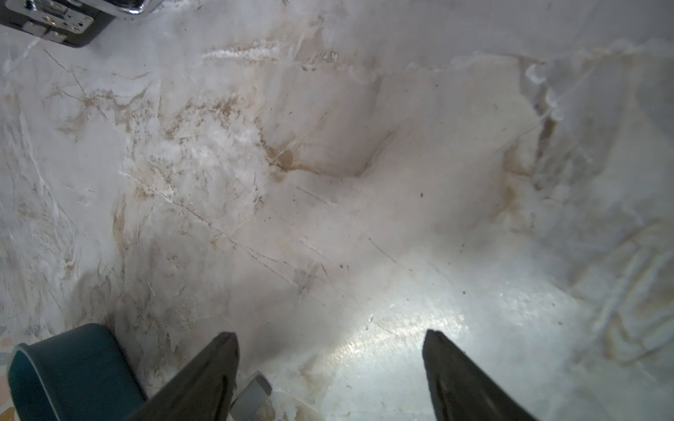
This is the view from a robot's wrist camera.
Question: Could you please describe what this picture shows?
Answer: A gripper's two dark fingers reach over a pale, marbled surface with brown streaks, with a teal container at the lower left, a small metallic-looking item near the left finger, and part of a dark and silver object at the top left.

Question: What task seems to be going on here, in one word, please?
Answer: Sorting, perhaps.

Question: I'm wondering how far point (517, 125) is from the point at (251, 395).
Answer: About 255 millimeters

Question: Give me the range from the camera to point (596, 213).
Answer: About 98 millimeters

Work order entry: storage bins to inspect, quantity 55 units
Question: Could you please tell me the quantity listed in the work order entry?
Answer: 55 units

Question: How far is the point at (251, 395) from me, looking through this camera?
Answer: About 200 millimeters

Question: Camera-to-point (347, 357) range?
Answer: About 161 millimeters

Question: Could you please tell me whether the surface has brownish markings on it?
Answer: Yes, it does.

